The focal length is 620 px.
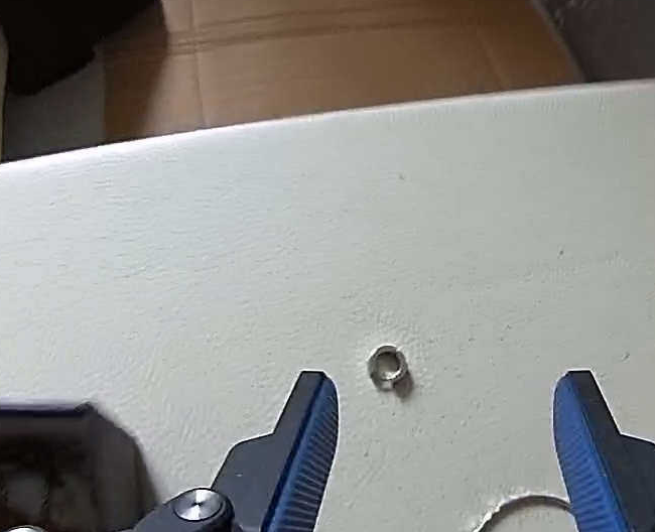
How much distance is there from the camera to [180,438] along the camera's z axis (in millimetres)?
191

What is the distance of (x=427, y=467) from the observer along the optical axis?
0.195m

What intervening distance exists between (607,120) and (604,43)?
2.114ft

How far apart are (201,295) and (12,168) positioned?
0.094m

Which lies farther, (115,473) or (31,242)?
(31,242)

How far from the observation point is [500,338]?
21.4 cm

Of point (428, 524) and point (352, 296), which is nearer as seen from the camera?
point (428, 524)

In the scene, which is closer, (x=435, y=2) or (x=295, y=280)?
(x=295, y=280)

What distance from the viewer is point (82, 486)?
173 mm

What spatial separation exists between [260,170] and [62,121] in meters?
0.617

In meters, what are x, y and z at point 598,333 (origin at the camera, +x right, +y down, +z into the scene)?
(0.101, 0.027, 0.218)

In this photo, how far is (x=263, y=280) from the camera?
0.215 metres

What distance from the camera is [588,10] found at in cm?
79.8

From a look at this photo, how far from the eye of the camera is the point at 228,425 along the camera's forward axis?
19.5cm

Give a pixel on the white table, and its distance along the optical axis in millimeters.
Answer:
(256,252), 219 millimeters

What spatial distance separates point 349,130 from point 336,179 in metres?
0.024

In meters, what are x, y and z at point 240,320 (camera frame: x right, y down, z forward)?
(-0.030, 0.019, 0.209)

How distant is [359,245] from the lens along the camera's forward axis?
224 millimetres
